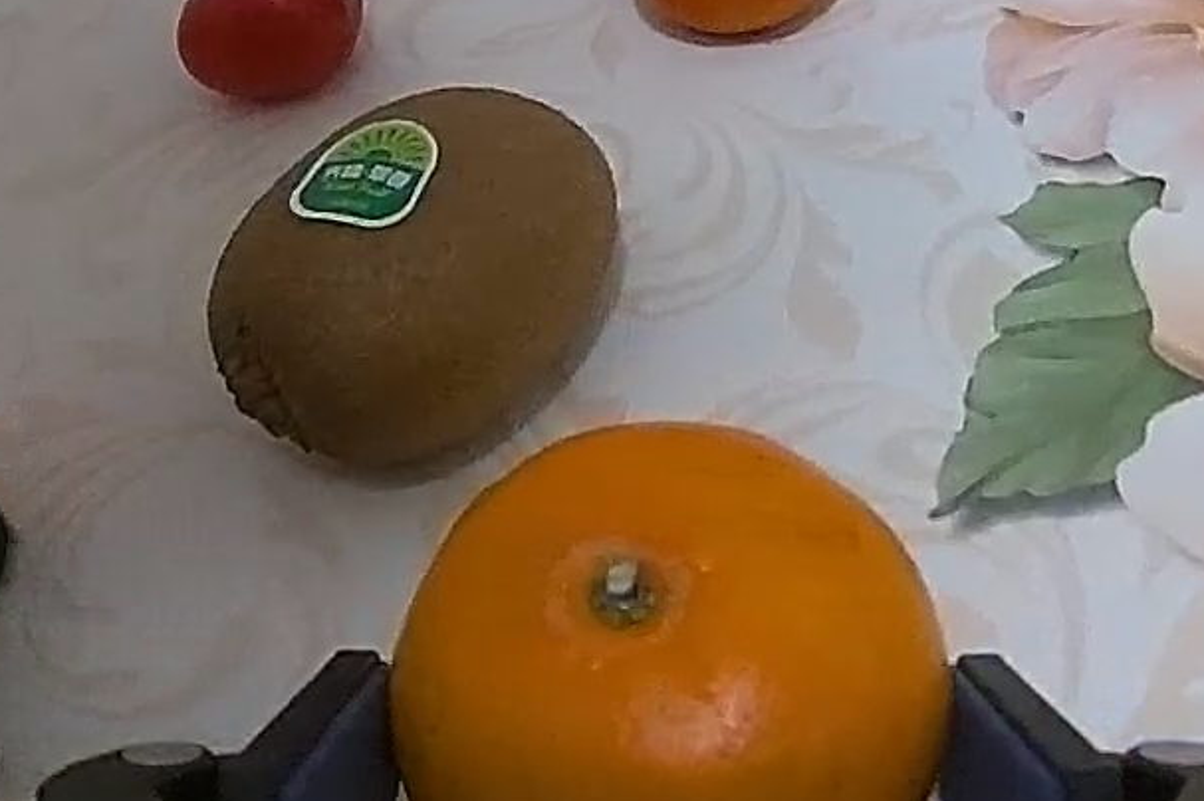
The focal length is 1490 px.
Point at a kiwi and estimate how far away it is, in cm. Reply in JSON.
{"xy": [413, 292], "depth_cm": 18.7}
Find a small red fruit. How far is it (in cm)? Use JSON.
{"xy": [268, 24], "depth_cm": 25.8}
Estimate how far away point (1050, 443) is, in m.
0.19
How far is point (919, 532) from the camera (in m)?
0.19
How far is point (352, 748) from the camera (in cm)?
11.9
